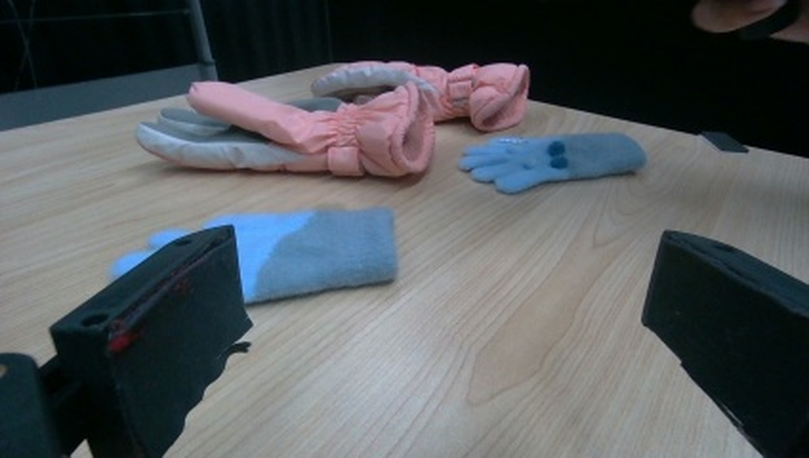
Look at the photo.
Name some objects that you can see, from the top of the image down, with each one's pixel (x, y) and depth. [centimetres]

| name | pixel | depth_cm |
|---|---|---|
| pink winter glove | [495, 96] | 35.4 |
| pink winter glove | [392, 134] | 25.5 |
| blue knit glove | [514, 165] | 29.9 |
| blue knit glove | [281, 256] | 19.7 |

